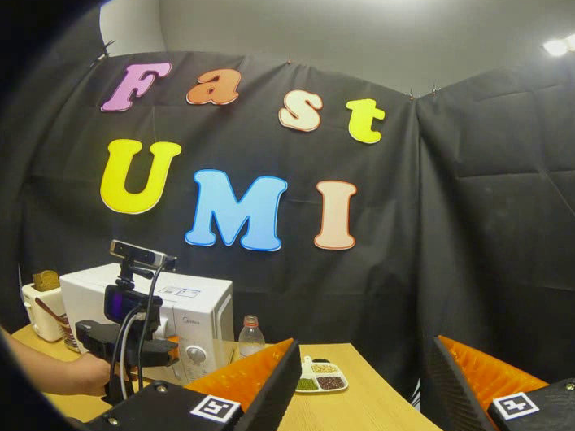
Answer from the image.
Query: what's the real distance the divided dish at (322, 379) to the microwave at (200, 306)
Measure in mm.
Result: Straight-line distance, the divided dish at (322, 379) to the microwave at (200, 306): 385 mm.
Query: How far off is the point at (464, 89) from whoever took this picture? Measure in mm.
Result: In this image, the depth of the point at (464, 89) is roughly 797 mm.
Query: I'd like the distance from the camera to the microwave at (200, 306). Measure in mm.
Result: The camera is separated from the microwave at (200, 306) by 489 mm.
